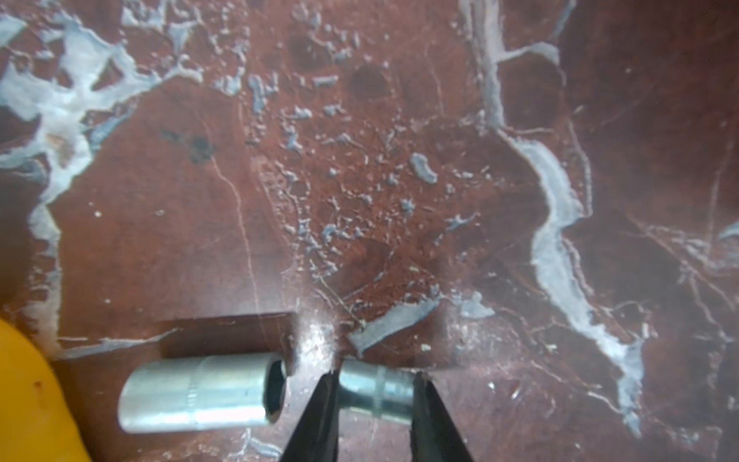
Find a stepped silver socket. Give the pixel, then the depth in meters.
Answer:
(375, 390), 0.091 meters

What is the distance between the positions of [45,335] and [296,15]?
13.6 centimetres

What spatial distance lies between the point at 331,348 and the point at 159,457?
87 mm

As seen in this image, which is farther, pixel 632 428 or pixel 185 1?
pixel 632 428

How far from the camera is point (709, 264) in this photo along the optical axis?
0.09 meters

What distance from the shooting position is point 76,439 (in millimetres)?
112

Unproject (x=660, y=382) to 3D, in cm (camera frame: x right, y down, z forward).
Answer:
(10.4, 5.0, 10.3)

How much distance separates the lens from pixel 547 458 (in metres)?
0.11

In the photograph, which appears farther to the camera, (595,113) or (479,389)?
(479,389)

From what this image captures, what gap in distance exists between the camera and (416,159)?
8.6 centimetres

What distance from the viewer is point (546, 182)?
87 mm

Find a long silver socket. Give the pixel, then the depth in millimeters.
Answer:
(203,391), 90 millimeters

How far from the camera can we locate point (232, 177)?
90 millimetres

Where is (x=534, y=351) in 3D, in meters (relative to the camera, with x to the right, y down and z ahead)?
(0.058, 0.039, 0.102)

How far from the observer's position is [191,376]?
0.303ft

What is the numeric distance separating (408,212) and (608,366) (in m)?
0.09

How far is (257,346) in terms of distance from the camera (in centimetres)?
10.5

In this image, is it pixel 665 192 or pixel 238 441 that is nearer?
pixel 665 192

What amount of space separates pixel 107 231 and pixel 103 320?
0.105 feet
